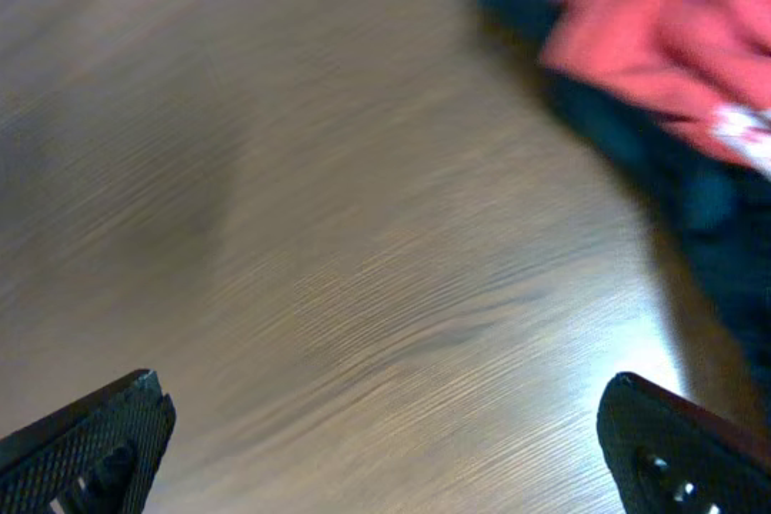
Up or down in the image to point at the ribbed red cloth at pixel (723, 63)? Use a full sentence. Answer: For the jaws to point directly at the ribbed red cloth at pixel (723, 63), the camera frame direction is up.
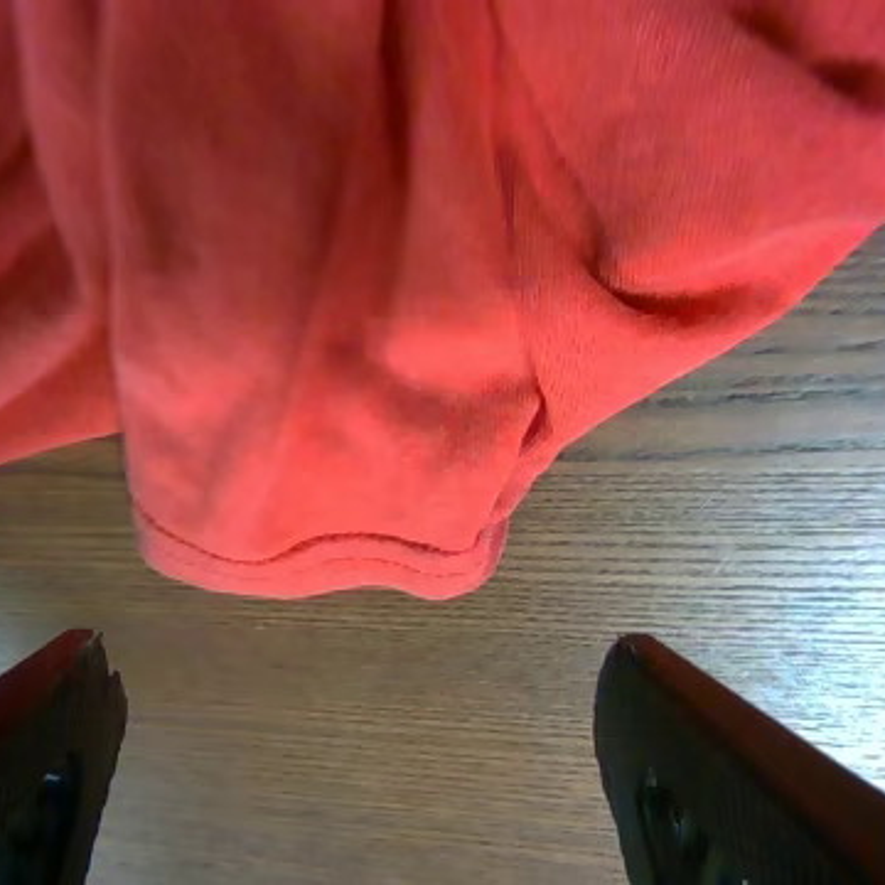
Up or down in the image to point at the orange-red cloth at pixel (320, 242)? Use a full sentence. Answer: For the jaws to point directly at the orange-red cloth at pixel (320, 242), the camera frame direction is up.
